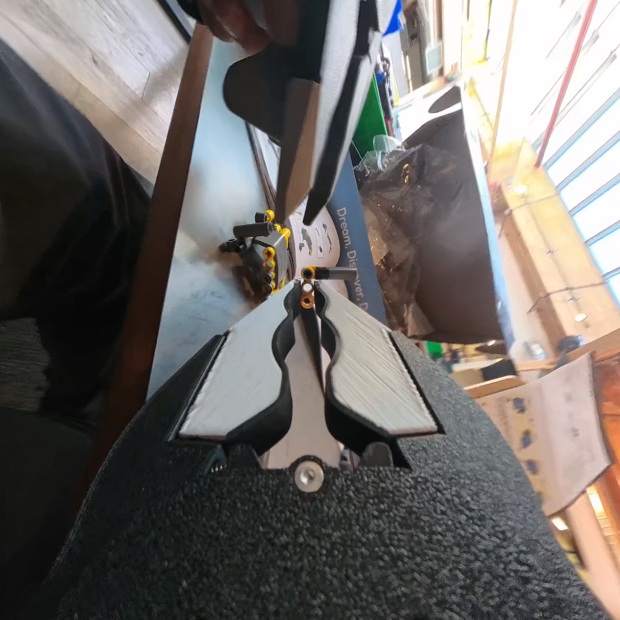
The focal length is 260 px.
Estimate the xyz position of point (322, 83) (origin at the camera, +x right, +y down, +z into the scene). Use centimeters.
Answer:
(0.5, -9.7, 11.1)

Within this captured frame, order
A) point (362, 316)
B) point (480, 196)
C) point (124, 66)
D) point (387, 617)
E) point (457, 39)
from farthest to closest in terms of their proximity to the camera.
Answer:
point (457, 39), point (124, 66), point (480, 196), point (362, 316), point (387, 617)

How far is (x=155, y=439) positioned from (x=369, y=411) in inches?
2.09

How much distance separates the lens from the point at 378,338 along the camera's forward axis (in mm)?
94

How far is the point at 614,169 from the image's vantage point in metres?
4.382

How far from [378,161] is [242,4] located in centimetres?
25.6

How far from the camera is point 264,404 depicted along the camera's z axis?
0.229 feet

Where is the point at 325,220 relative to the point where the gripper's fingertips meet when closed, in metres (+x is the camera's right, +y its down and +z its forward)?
(0.020, -0.097, 0.170)

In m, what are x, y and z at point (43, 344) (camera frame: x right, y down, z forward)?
(-0.416, 0.054, 0.406)

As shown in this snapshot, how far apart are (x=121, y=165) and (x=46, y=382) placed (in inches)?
17.63

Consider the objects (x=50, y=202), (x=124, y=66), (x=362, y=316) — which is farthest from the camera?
(x=124, y=66)

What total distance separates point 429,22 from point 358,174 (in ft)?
21.225

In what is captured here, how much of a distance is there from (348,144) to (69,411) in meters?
0.279

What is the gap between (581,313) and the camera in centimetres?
449.9

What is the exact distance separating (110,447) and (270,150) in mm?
253

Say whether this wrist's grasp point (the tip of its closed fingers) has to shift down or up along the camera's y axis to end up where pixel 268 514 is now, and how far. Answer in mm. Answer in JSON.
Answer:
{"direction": "down", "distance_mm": 50}

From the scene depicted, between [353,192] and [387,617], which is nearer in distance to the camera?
[387,617]

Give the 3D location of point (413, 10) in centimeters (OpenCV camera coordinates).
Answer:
(171.2, -497.7, 431.8)

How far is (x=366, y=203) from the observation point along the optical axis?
372mm

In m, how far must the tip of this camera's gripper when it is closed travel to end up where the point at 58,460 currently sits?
0.188

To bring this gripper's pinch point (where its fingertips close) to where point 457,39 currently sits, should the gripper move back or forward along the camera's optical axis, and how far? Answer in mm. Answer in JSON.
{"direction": "forward", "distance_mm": 4464}

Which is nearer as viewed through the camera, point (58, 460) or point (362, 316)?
point (362, 316)

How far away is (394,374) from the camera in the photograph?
3.13 inches

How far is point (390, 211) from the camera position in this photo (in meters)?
0.371

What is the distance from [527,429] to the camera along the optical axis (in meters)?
0.530

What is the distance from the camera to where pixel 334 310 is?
110 millimetres

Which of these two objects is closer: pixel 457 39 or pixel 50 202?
pixel 50 202
